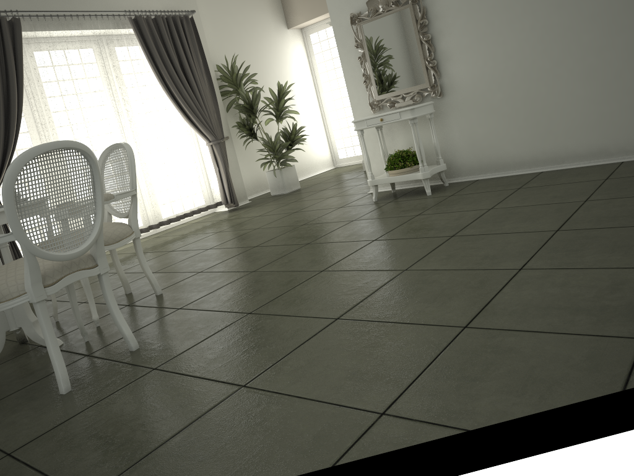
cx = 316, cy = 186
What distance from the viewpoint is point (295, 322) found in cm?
253

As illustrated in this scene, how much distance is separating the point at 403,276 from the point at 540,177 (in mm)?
2225

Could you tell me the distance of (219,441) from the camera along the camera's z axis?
167 cm

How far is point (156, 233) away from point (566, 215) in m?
5.03

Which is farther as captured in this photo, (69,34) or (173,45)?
(173,45)

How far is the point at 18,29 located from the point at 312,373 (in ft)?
16.6

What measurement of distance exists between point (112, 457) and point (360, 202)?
388 centimetres

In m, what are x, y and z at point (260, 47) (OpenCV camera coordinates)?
(-0.90, -2.21, 8.72)

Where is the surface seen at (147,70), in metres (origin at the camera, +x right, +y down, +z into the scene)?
(-2.07, -1.40, 6.66)

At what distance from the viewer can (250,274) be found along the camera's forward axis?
142 inches

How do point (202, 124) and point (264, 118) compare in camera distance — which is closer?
point (202, 124)

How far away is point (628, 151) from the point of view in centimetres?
428

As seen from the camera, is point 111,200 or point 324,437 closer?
point 324,437

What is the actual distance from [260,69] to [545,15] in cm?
508

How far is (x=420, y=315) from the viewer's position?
2.26 metres

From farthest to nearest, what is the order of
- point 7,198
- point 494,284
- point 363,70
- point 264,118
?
point 264,118, point 363,70, point 494,284, point 7,198

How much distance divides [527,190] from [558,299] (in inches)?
84.9

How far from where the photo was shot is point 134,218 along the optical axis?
3.63 metres

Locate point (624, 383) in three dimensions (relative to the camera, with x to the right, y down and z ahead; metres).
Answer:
(0.82, 0.53, 1.46)

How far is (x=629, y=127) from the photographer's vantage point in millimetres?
4235

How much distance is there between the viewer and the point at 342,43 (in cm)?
568

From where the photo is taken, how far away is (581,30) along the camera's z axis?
4277 millimetres

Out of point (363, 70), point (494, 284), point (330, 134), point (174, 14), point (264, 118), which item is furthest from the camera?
point (330, 134)
